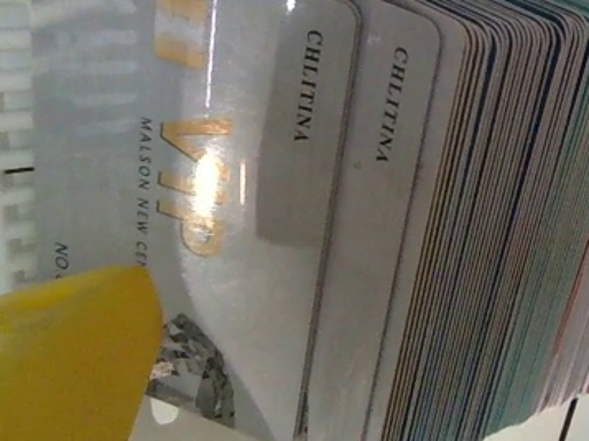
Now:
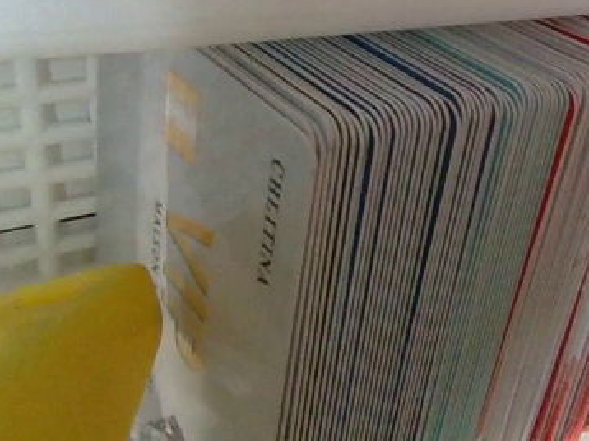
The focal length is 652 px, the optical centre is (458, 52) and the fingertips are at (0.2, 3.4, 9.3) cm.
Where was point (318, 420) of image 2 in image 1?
[427, 312]
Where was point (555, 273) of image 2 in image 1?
out of view
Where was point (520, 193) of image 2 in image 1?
out of view
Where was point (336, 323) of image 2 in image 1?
[451, 211]
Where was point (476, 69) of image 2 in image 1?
[570, 4]
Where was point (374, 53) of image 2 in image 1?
out of view
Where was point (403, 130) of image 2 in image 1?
[519, 42]
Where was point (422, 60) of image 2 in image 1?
out of view
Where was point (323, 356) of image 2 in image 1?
[438, 242]
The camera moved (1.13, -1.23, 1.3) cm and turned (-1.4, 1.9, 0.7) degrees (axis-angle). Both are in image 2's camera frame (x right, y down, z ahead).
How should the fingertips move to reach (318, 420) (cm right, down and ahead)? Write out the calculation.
Match in image 1: (427, 312)
Lens distortion: small
Without the rotation = (427, 312) rotated by (1.4, -1.9, -0.7) degrees = (409, 295)
Shift in y = 295 - 420 = -125 px
Pixels from centre = 295 - 52 = 243 px
Depth = (focal length * move down - pixels from centre * move ahead) / shift = (652 * (-1.23) - 243 * 1.3) / (-125) = (-801.96 - 315.9) / (-125) = -1117.86 / (-125) = 8.9 cm
Right of the camera = (x - centre x) * depth / focal length = (318 - 458) * 8.9 / 652 = -1.9 cm
Down from the camera = (y - centre y) * depth / focal length = (420 - 52) * 8.9 / 652 = 5.0 cm
From the fingertips = (right, down, depth) - fingertips = (-1.9, 5.0, 8.9) - (0.2, 3.4, 9.3) = (-2.1, 1.6, -0.4) cm
Between the fingers? maybe
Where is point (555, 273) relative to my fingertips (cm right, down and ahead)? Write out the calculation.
Match in image 1: out of view, so can't triangulate
Depth by eye ~ 10.2 cm
Right of the camera = (x - centre x) * depth / focal length = (555 - 458) * 10.2 / 652 = 1.5 cm
Down from the camera = (y - centre y) * depth / focal length = (273 - 52) * 10.2 / 652 = 3.5 cm
From the fingertips = (right, down, depth) - fingertips = (1.5, 3.5, 10.2) - (0.2, 3.4, 9.3) = (1.3, 0.1, 0.9) cm
Between the fingers? maybe
